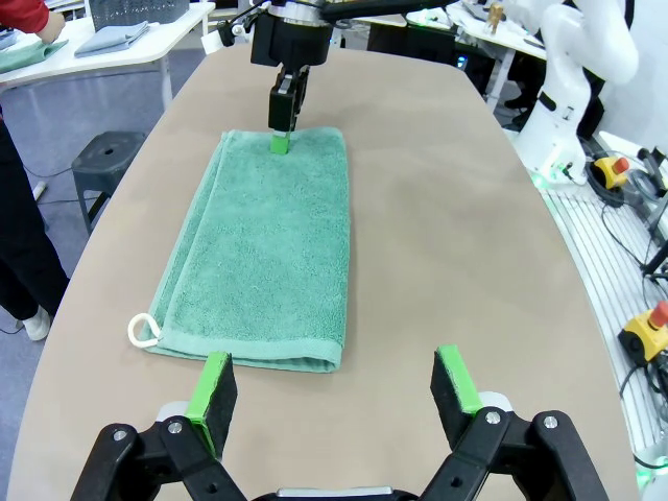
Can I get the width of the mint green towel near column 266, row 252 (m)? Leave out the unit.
0.185
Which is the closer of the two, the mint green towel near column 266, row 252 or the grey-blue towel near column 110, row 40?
mint green towel
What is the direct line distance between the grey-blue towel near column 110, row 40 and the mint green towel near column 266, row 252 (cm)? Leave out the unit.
83.1
